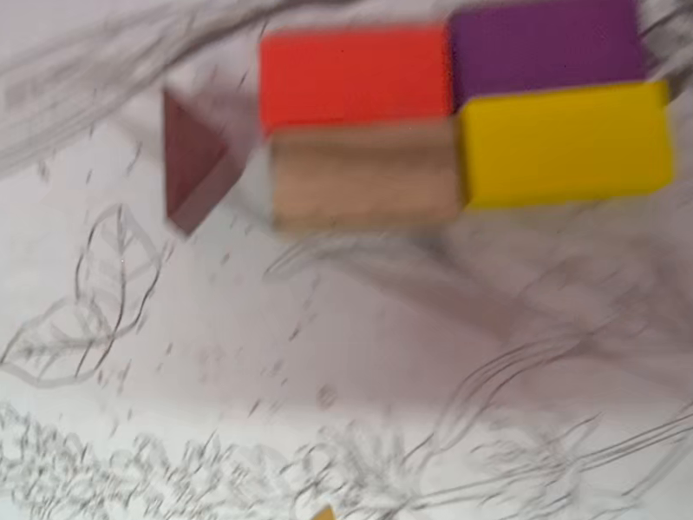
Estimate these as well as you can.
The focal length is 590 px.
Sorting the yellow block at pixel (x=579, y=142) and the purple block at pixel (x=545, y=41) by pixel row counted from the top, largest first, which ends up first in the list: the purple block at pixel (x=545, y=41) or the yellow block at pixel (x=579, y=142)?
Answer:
the yellow block
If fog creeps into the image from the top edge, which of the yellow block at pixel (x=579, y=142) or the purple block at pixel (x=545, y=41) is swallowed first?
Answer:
the purple block
